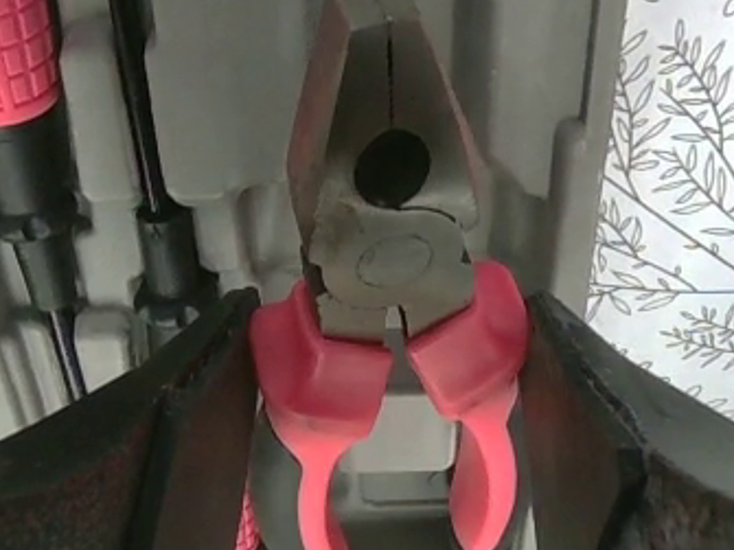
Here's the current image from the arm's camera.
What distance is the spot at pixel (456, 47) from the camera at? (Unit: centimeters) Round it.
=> The camera depth at the spot at pixel (456, 47) is 14 cm.
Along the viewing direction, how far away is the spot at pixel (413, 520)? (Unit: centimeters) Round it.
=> Measured from the camera, the spot at pixel (413, 520) is 22 cm away.
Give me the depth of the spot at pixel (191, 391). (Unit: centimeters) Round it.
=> The depth of the spot at pixel (191, 391) is 10 cm.
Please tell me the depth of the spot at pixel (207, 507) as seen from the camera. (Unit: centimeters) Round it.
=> The estimated depth of the spot at pixel (207, 507) from the camera is 10 cm.
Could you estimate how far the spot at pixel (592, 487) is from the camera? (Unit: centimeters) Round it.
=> The spot at pixel (592, 487) lies at roughly 9 cm from the camera.
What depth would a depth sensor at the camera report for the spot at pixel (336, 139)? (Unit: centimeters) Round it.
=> The estimated depth of the spot at pixel (336, 139) from the camera is 11 cm.
